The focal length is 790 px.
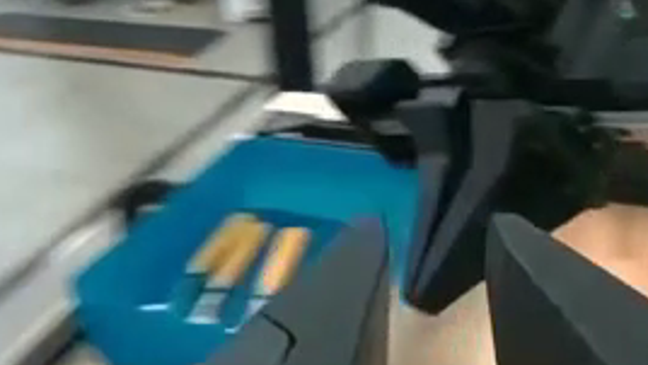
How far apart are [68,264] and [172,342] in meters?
1.827

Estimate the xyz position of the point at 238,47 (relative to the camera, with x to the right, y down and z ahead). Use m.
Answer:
(-0.407, -0.651, 3.737)

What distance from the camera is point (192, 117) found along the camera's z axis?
3075 mm

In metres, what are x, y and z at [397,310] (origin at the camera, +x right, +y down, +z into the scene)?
(0.056, 0.095, 0.596)

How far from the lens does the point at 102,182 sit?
2.623m

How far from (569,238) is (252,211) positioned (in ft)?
0.922

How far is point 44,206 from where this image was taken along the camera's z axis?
2.508m

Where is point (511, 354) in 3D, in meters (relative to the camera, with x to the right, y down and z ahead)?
(0.021, 0.019, 0.090)

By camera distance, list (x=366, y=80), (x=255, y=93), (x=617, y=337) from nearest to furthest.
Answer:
(x=617, y=337) → (x=366, y=80) → (x=255, y=93)

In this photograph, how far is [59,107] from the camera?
3.183m

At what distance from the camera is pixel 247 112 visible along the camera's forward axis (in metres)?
3.083

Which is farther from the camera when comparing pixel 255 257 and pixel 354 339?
pixel 255 257

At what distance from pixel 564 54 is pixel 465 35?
0.132ft

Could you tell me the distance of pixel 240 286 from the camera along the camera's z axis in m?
0.623

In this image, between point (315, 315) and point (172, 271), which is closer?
point (315, 315)

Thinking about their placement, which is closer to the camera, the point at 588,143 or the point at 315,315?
the point at 315,315

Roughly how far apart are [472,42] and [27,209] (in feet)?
7.905

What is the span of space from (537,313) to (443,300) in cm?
19.8

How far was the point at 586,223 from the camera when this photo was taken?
690 millimetres

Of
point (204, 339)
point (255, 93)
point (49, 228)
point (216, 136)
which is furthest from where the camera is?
point (255, 93)

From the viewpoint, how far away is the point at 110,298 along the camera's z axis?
1.832 ft

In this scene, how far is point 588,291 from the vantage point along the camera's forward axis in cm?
8.0

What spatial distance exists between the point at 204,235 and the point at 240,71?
113.24 inches
